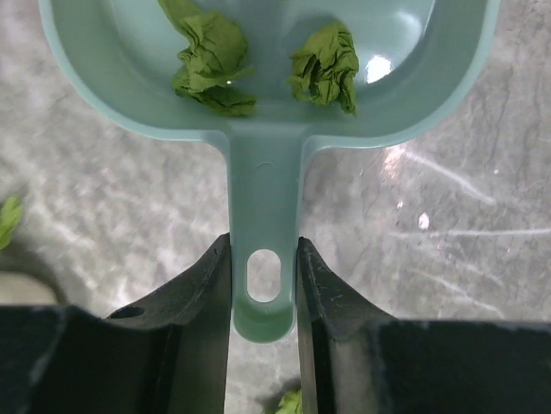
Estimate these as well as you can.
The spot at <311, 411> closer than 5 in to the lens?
yes

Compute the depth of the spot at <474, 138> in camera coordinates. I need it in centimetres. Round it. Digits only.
16

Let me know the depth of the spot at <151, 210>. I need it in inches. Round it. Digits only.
7

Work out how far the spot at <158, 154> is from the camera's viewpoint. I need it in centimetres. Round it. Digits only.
17

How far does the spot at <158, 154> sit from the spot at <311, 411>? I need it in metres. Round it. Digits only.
0.13

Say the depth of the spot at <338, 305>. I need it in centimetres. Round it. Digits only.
8

